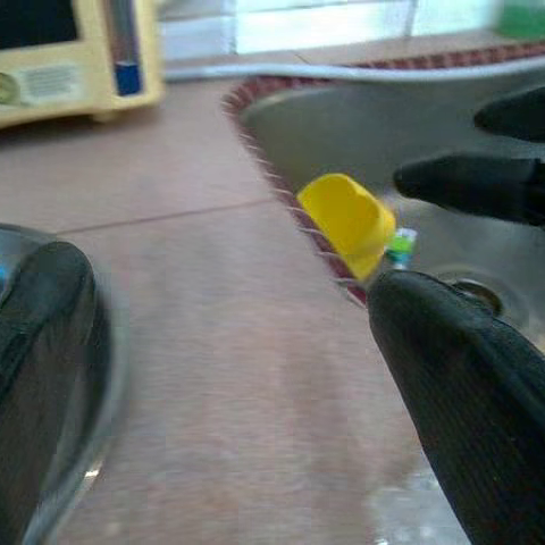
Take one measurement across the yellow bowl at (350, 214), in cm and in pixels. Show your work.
Actual size ≈ 8.5 cm
Edges: (321, 176), (382, 255)
Apparent size = √((382 − 321)² + (255 − 176)²) = 100 px
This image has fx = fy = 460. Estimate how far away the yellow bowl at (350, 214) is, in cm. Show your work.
Distance = focal length × actual size ÷ apparent size = 460 × 8.5 ÷ 100 = 39.1 cm
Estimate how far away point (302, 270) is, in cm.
20.8
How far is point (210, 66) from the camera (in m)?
0.427
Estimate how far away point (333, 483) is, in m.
0.133
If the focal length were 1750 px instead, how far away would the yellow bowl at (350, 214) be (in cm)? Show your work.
Distance = focal length × actual size ÷ apparent size = 1750 × 8.5 ÷ 100 = 148.8 cm
